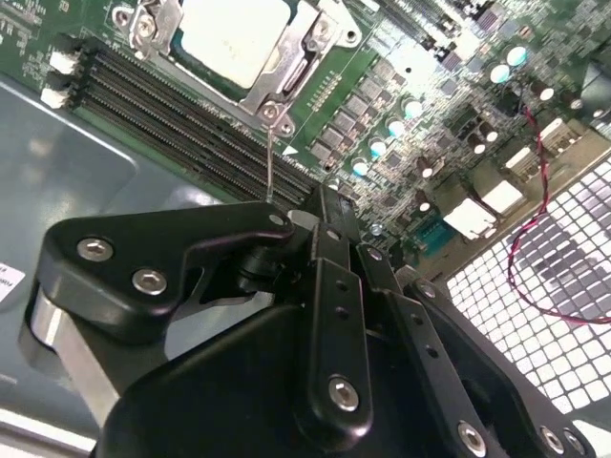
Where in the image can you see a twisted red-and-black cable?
[544, 181]

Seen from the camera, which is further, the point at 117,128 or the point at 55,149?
the point at 117,128

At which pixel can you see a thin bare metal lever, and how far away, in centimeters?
[270,162], 21.6 centimeters

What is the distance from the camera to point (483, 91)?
189mm

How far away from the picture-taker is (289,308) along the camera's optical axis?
86mm

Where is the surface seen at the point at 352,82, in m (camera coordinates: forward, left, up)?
(0.191, -0.025, 0.073)

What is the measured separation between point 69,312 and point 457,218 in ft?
0.59

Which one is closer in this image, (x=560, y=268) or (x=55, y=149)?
(x=560, y=268)

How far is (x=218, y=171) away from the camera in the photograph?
8.84 inches

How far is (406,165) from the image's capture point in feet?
0.71

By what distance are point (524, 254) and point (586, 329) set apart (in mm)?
48

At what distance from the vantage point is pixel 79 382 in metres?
0.07

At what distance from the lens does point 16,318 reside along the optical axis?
0.427ft

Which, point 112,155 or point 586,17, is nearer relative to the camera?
point 586,17

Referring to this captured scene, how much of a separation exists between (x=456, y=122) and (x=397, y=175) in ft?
0.14

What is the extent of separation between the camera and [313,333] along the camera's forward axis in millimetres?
73

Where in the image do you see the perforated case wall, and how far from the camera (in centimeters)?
[562,277], 15.4 centimeters

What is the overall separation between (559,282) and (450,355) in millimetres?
86

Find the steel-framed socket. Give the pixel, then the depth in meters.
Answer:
[286,81], 0.188 meters

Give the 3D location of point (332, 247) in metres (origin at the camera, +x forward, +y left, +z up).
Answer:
(0.113, -0.009, -0.006)

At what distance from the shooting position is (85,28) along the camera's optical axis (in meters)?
0.18
